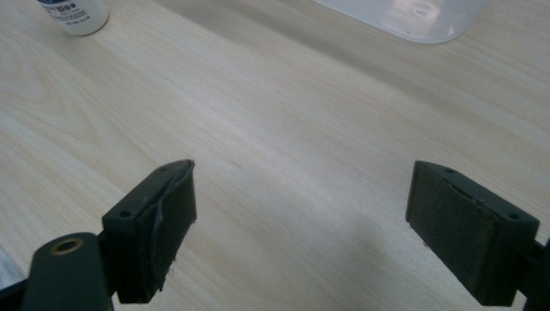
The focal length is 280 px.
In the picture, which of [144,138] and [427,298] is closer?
[427,298]

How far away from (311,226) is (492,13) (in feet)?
0.575

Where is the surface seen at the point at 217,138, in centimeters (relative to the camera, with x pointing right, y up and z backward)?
(-3.0, 0.9, -14.8)

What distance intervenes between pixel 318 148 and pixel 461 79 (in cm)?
9.1

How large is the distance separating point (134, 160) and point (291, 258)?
0.093 m

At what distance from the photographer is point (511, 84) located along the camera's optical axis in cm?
15.3

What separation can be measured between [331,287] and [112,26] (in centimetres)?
20.5

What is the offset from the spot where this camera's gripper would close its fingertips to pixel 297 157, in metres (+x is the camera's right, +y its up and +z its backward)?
(0.003, 0.005, -0.029)

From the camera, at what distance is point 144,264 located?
2.48 inches

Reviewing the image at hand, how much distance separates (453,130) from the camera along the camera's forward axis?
14.3 cm

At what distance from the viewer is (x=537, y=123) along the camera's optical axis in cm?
14.3

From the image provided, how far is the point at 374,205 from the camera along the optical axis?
0.130 meters

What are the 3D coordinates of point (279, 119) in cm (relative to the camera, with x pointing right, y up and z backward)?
(0.3, 1.9, -15.1)

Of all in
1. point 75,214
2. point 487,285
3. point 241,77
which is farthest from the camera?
point 241,77

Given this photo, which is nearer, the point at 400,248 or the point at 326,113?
the point at 400,248

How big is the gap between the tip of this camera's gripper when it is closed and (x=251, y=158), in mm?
37

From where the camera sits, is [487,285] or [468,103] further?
[468,103]

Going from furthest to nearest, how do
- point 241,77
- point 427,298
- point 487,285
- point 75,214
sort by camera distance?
1. point 241,77
2. point 75,214
3. point 427,298
4. point 487,285

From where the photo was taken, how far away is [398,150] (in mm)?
140

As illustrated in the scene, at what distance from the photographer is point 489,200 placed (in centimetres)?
6.7

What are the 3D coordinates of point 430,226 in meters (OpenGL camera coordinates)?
(0.046, -0.021, -0.083)

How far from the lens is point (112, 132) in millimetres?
153

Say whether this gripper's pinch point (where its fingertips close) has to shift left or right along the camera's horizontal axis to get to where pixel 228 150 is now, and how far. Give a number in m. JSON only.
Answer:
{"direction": "left", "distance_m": 0.032}

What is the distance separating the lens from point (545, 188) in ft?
0.425

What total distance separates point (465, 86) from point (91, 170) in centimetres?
20.4

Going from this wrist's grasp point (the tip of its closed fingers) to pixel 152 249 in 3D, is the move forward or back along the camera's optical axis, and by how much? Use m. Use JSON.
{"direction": "back", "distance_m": 0.048}

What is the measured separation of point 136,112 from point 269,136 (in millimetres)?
77
